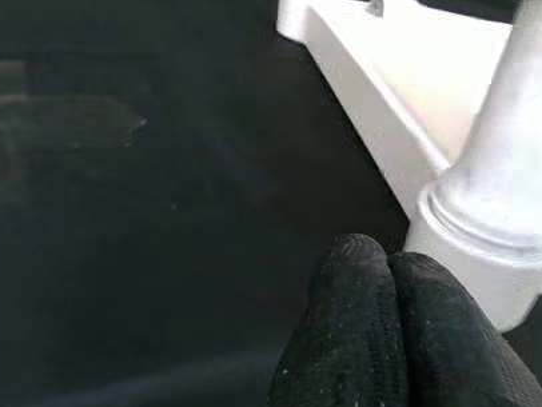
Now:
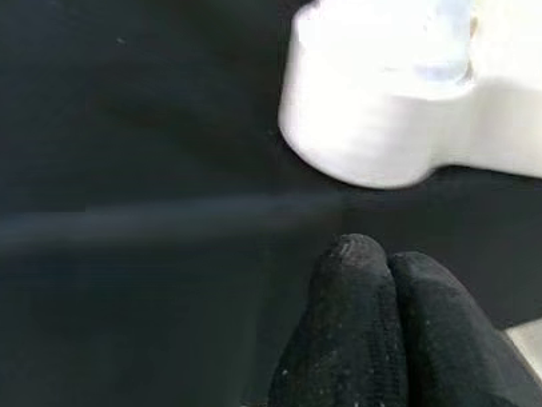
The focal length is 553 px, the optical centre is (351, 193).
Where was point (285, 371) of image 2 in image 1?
on the gripper
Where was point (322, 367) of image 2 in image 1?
on the gripper
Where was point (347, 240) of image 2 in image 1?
on the gripper
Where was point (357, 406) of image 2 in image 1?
on the gripper
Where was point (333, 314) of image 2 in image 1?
on the gripper
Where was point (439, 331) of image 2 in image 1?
on the gripper
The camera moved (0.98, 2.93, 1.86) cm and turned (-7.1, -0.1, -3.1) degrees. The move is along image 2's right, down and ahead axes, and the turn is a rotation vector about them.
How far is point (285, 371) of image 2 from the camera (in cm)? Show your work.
In image 1: it moves with the camera, so can't triangulate
Depth by eye ≈ 7.0 cm
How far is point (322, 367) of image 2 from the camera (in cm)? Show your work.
In image 1: it moves with the camera, so can't triangulate
Depth by eye ≈ 6.3 cm
